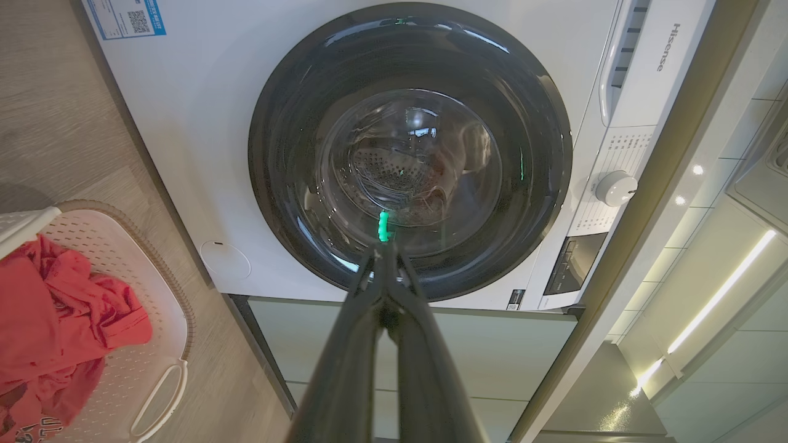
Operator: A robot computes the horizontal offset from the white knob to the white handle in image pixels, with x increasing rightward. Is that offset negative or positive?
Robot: negative
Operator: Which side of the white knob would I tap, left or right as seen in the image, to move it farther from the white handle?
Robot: left
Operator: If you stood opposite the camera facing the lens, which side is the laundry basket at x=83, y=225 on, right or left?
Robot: right
